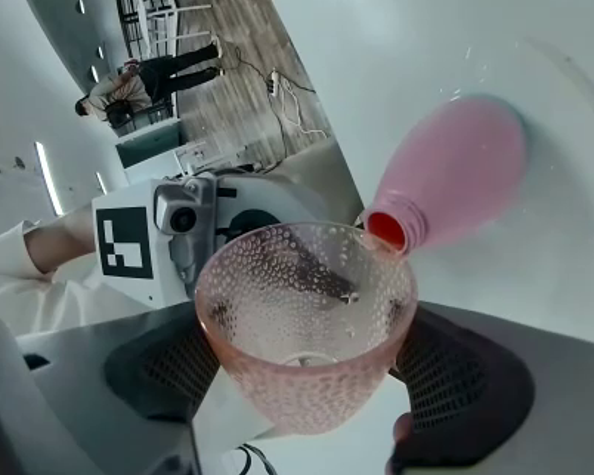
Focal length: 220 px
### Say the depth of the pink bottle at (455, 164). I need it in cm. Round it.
9 centimeters

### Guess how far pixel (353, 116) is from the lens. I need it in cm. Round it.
25 centimeters

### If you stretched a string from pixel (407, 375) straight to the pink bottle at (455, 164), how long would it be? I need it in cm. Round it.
10 centimeters

